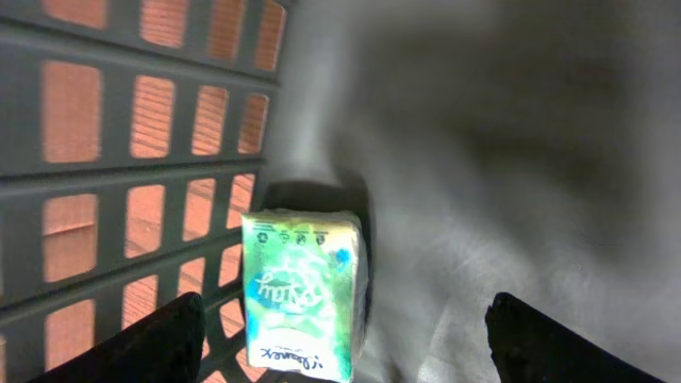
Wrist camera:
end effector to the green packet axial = 44 mm
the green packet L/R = left
